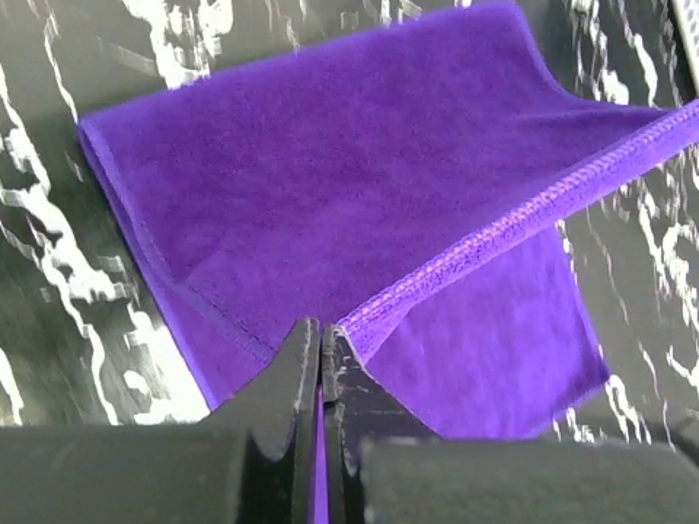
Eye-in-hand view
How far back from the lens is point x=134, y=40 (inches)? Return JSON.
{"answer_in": 11.9}
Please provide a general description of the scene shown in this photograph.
A purple cloth lies partly folded on a black surface with white, marble-like veining. The dark jaws of a gripper extend from the bottom of the view, with their tips at the cloth's stitched edge. Part of a pale object is visible in the upper right corner.
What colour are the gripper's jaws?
Dark grey to black.
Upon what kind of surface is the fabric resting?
It is resting on a dark surface with a white-veined, marble-like pattern.
